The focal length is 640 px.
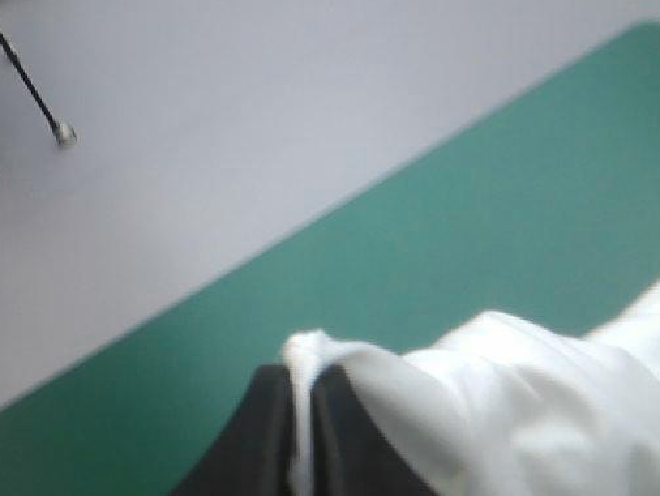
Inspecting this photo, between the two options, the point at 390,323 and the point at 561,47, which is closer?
the point at 390,323

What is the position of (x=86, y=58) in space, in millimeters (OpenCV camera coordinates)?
(-1161, -908, 3036)

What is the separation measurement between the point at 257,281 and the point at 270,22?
2.392m

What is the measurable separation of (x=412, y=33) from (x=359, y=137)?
2.117 feet

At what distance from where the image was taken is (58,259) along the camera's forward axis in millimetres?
2150

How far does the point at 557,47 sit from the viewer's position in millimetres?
2346

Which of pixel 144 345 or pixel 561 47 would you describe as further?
pixel 561 47

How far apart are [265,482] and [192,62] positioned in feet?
9.604

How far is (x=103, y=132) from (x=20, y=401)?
207.2cm

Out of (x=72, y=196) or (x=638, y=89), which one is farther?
(x=72, y=196)

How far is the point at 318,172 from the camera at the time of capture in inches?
84.90

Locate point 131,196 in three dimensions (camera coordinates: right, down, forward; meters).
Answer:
(-0.715, -0.186, 2.289)

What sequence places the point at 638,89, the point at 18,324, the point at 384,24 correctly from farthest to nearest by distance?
the point at 384,24 > the point at 18,324 > the point at 638,89

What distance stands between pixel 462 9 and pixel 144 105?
1362 mm

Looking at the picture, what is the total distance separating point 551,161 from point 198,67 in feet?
7.411

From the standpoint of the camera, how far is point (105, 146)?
2529 mm

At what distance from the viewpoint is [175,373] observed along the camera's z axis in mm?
697

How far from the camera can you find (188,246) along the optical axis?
205.7cm

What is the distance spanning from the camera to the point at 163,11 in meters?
3.194

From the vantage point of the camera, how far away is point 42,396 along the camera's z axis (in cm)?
71.8

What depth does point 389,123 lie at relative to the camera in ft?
7.390

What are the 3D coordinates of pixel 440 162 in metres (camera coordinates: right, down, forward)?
(0.141, -0.110, 0.833)

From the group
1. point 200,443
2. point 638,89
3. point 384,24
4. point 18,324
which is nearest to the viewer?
point 200,443
